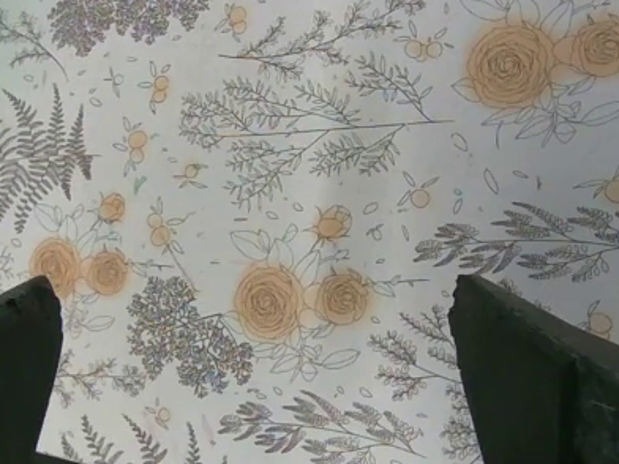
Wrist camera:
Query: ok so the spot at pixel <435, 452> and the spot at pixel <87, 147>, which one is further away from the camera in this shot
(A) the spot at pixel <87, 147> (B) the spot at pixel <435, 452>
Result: (A)
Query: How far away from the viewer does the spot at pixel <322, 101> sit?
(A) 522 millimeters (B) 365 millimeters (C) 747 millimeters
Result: (B)
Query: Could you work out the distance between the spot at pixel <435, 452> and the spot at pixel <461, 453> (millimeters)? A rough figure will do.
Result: 13 millimeters
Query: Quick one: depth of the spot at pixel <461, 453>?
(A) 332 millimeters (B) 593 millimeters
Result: (A)
